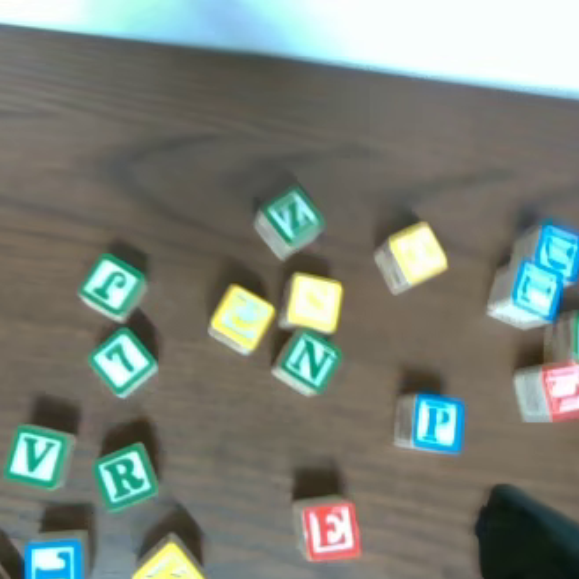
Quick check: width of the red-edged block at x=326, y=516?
Looks like 34 millimeters.
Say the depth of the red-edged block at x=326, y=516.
Depth: 327 millimeters.
